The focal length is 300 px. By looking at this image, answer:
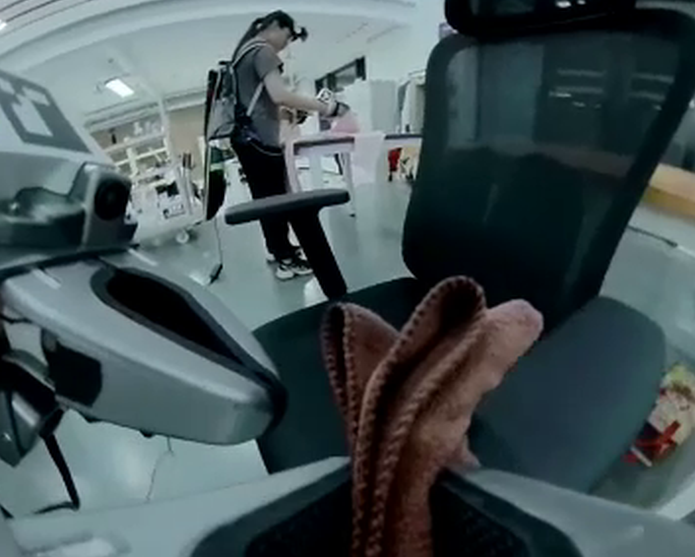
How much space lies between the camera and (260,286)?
1831mm

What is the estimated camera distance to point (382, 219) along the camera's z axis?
8.830 ft

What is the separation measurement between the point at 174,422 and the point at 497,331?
107 mm

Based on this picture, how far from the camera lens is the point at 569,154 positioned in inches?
13.56

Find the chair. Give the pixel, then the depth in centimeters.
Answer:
(558, 162), 36.2 centimeters

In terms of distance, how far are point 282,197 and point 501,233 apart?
413mm

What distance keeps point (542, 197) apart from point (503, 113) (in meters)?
0.169

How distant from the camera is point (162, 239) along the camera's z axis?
3.033 m

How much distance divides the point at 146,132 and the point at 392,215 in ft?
11.502

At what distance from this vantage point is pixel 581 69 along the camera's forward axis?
12.04 inches

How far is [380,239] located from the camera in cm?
224.8

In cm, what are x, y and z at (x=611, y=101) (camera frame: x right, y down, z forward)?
(33.6, -25.2, 27.9)

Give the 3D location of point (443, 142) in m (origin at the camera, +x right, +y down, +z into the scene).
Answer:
(0.185, -0.276, 0.557)

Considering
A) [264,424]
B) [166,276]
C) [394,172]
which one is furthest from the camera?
[394,172]

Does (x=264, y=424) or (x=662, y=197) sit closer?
(x=264, y=424)

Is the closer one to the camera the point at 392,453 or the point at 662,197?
the point at 392,453

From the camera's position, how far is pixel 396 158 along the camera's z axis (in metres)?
4.031

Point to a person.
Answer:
(254, 101)

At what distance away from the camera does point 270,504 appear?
0.191 ft
